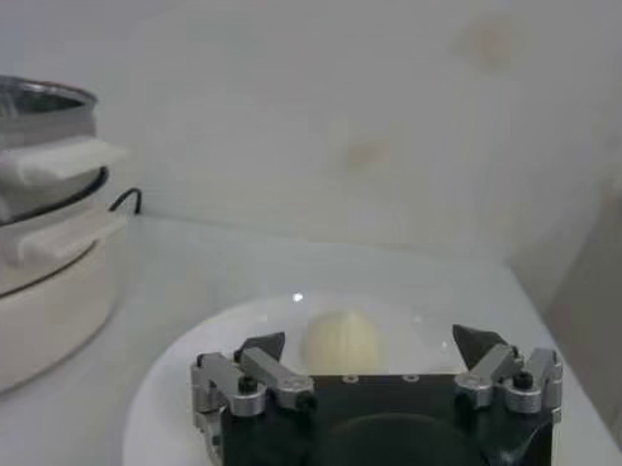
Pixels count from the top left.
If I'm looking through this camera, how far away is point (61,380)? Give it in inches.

15.8 inches

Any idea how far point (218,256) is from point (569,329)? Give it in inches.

23.6 inches

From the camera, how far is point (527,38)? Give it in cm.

51.2 centimeters

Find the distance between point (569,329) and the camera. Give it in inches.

26.6 inches

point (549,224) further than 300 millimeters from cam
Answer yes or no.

yes

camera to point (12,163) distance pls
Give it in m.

0.309 meters

